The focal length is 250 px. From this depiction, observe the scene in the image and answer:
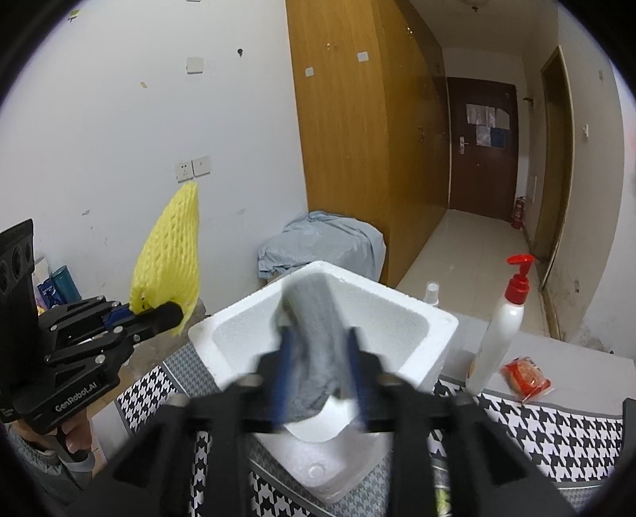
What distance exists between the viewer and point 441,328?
6.91 inches

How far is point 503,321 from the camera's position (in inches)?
8.02

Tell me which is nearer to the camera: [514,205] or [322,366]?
[322,366]

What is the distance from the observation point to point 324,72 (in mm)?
1062

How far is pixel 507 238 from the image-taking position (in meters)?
2.269

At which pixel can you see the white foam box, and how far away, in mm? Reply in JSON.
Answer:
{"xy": [421, 318], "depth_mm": 194}

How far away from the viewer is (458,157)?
2806 mm

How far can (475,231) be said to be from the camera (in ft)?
8.193

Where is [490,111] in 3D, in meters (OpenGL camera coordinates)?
(2.335, 2.158, -2.146)

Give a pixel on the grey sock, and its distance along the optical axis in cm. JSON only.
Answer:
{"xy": [314, 338], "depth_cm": 11.5}

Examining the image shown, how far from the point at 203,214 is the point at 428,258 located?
1.879 metres

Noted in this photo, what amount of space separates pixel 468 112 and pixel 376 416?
380.2 cm

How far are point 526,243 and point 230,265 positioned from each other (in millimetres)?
3113

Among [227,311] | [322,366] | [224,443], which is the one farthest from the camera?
[227,311]

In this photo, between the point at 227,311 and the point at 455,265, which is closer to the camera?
the point at 227,311

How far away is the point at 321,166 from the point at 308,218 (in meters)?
0.358

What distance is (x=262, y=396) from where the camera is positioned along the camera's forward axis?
0.238 feet

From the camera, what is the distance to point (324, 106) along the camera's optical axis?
47.03 inches

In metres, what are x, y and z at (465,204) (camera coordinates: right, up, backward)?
(2.189, 0.985, -3.056)
